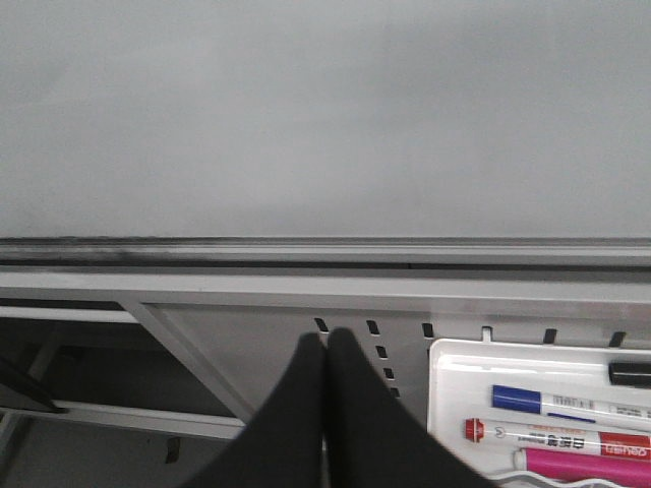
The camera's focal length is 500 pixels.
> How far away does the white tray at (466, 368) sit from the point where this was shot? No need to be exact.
~351 mm.
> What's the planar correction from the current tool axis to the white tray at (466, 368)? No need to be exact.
Right 98 mm and down 141 mm.
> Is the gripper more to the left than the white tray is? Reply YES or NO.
YES.
